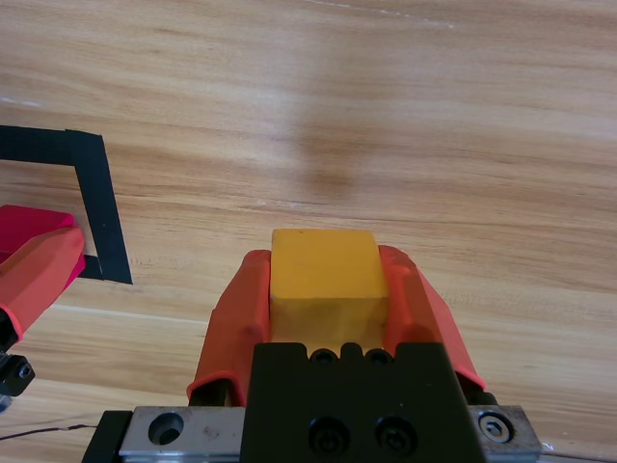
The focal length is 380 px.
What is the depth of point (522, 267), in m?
0.225
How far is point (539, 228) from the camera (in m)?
0.210
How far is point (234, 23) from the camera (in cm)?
16.6
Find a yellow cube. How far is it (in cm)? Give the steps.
Location: (329, 288)
Edge pixels: (270, 291), (387, 291)
Size in the image = 387 − 270 = 117 px
Physical size ≈ 3.8 cm
Distance from the camera = focal length × physical size / size in the image = 380 × 3.8 / 117 = 12.3 cm
